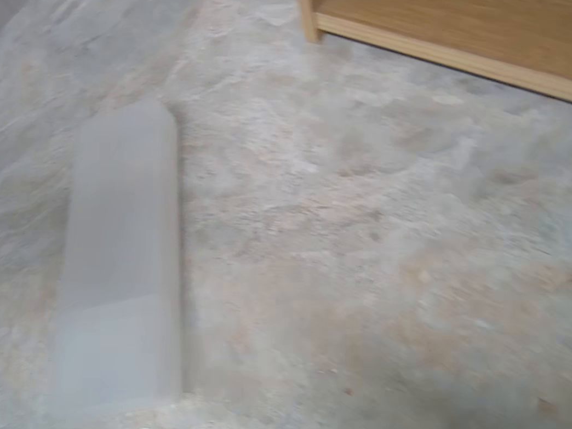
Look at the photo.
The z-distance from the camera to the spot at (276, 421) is 18.6 centimeters.
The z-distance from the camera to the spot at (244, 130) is 28.5 centimeters.
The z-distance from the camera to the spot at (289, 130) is 27.3 centimeters.
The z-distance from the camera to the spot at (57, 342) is 23.6 centimeters.
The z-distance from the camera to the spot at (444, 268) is 19.8 centimeters.
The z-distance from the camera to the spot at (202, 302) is 23.2 centimeters.
